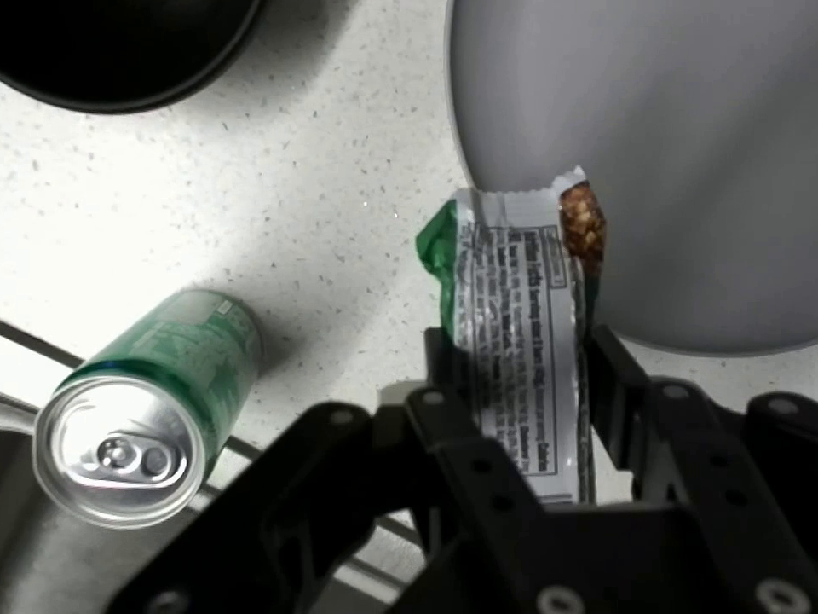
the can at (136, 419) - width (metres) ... 0.05
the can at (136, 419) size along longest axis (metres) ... 0.10
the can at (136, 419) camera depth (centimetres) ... 20
